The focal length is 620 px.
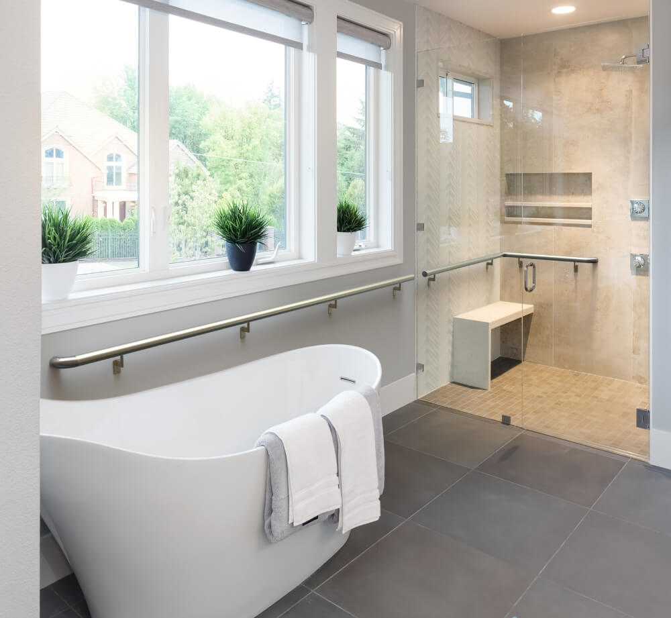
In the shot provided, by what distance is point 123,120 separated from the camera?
8.19ft

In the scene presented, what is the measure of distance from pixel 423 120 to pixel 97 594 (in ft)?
10.2

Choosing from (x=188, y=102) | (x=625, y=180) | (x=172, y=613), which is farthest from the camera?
(x=625, y=180)

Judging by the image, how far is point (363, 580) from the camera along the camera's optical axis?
2.23 meters

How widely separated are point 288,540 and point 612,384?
2.25 metres

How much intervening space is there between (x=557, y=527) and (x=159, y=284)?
193 cm

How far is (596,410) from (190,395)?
7.54 ft

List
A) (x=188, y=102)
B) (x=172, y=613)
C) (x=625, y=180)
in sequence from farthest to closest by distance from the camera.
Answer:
(x=625, y=180), (x=188, y=102), (x=172, y=613)

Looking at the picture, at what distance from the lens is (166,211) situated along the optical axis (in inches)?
105

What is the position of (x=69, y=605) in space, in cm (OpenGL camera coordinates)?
(-90, -100, -210)

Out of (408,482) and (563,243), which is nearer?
(408,482)

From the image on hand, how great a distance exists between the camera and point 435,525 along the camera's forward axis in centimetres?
261

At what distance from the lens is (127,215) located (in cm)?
254

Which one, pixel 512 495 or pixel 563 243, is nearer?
pixel 512 495

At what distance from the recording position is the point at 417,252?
4.02m

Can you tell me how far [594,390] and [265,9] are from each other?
268cm

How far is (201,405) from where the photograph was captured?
8.38 ft

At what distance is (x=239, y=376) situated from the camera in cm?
270

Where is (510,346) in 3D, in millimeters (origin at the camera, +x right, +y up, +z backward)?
(1038, -223, -3695)

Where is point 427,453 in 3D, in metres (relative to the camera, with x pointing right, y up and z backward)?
(0.49, -0.77, -3.32)

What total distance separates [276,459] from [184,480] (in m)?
0.29

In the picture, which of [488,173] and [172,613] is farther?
[488,173]

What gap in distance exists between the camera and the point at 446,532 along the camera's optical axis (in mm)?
2555
